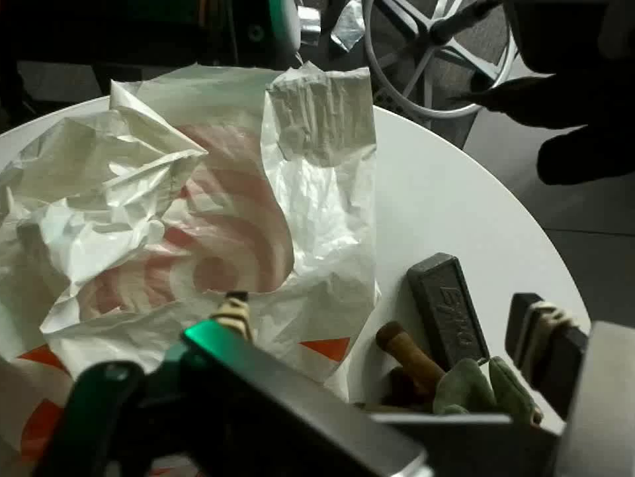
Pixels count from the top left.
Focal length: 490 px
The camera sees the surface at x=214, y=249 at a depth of 0.460 m.
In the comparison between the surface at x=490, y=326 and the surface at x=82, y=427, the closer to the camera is the surface at x=82, y=427.
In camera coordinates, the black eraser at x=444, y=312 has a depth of 0.515 m.
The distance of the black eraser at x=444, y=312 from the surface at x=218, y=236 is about 0.247 m.
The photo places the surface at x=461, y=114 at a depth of 1.568 m.
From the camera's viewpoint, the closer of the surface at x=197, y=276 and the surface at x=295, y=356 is the surface at x=295, y=356.
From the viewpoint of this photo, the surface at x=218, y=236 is 0.461 m away.
